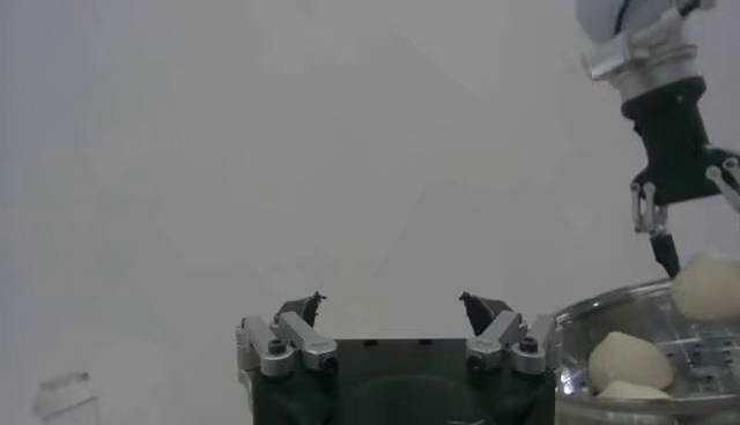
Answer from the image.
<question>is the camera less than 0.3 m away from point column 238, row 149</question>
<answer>no</answer>
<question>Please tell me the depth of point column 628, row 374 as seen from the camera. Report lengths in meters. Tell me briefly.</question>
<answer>Close to 0.37 m.</answer>
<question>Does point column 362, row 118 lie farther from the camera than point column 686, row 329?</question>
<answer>yes</answer>
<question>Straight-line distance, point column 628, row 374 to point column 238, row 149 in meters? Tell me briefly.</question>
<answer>It's about 0.63 m.</answer>
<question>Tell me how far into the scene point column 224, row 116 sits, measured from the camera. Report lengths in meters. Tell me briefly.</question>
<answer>Somewhere near 0.67 m.</answer>
